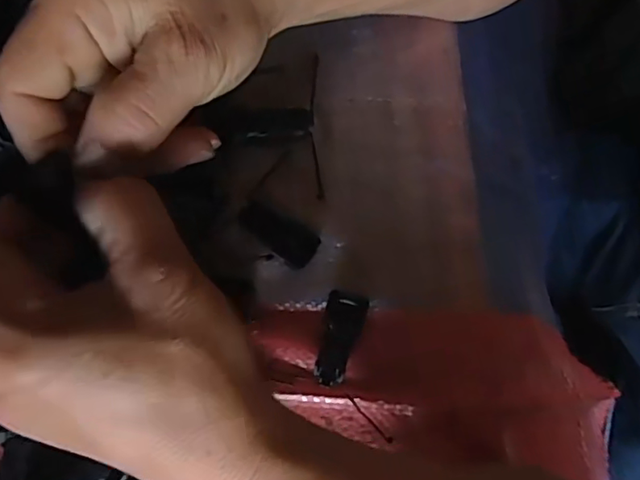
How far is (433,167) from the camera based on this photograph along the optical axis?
12.28 inches

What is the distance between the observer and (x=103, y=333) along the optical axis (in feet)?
0.518

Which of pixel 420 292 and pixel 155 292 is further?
pixel 420 292

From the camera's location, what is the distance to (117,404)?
0.523 feet

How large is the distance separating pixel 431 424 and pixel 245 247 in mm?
132

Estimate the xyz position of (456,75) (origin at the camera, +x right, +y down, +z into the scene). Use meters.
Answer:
(0.080, -0.097, 0.324)

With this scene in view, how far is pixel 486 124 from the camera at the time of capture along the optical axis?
15.24 inches

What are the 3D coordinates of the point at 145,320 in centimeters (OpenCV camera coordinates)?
(-5.2, 2.4, 16.3)

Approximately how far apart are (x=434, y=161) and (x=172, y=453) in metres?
0.212

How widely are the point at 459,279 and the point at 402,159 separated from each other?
7.4 cm

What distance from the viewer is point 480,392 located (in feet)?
0.934

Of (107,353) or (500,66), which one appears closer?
(107,353)

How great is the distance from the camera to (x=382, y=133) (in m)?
0.316

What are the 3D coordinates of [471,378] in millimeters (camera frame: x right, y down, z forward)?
(79, 72, 286)

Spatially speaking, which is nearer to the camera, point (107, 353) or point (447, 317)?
point (107, 353)

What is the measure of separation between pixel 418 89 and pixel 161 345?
8.77 inches

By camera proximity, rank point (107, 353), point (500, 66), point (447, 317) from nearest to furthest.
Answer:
point (107, 353)
point (447, 317)
point (500, 66)

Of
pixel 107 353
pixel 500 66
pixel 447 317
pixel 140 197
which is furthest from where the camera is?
pixel 500 66

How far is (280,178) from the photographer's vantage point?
0.307m

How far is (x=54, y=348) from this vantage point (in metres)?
0.154

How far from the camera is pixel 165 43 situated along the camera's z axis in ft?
0.617

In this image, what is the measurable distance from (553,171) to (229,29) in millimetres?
296

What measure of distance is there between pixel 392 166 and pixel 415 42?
0.077 m
